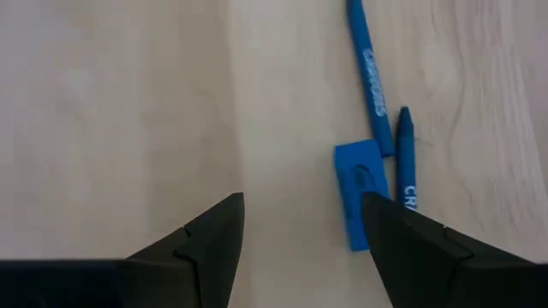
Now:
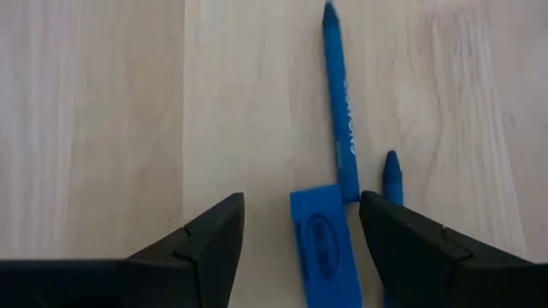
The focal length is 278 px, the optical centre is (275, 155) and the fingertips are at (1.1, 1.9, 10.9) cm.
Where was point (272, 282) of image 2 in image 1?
[319, 224]
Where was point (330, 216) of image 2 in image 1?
[369, 166]
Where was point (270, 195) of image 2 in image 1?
[314, 152]
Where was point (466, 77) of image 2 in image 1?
[487, 34]
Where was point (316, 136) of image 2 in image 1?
[350, 98]
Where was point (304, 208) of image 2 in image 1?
[346, 159]
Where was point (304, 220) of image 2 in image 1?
[346, 168]
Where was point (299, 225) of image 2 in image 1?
[342, 173]
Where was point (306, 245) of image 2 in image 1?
[349, 189]
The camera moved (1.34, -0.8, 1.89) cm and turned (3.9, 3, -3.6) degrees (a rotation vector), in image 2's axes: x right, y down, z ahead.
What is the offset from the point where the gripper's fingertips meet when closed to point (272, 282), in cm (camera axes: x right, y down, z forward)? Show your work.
Match in image 1: (319, 224)
Lens distortion: small
Without the rotation = (319, 224) rotated by (-3.9, -3, 3.6) degrees = (300, 246)
Disparity in y = 246 - 282 = -36 px
Pixels from centre = 246 - 155 = 91 px
Depth = (focal length * move down - pixels from centre * move ahead) / disparity = (278 * (-0.8) - 91 * 1.89) / (-36) = (-222.4 - 171.99) / (-36) = -394.39 / (-36) = 11.0 cm
Right of the camera = (x - centre x) * depth / focal length = (272 - 275) * 11.0 / 278 = -0.1 cm
Down from the camera = (y - centre y) * depth / focal length = (282 - 155) * 11.0 / 278 = 5.0 cm
Offset = (right, down, depth) - fingertips = (-0.1, 5.0, 11.0) - (1.1, 1.9, 10.9) = (-1.2, 3.1, 0.1) cm
Between the fingers? no
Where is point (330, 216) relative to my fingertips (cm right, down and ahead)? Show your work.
Match in image 1: (369, 166)
Lens distortion: small
Without the rotation = (369, 166) rotated by (-3.9, -3, 3.6) degrees = (352, 190)
Disparity in y = 190 - 216 = -26 px
Pixels from centre = 190 - 155 = 35 px
Depth = (focal length * move down - pixels from centre * move ahead) / disparity = (278 * (-0.8) - 35 * 1.89) / (-26) = (-222.4 - 66.15) / (-26) = -288.55 / (-26) = 11.1 cm
Right of the camera = (x - centre x) * depth / focal length = (330 - 275) * 11.1 / 278 = 2.2 cm
Down from the camera = (y - centre y) * depth / focal length = (216 - 155) * 11.1 / 278 = 2.4 cm
Offset = (right, down, depth) - fingertips = (2.2, 2.4, 11.1) - (1.1, 1.9, 10.9) = (1.1, 0.5, 0.2) cm
Between the fingers? yes
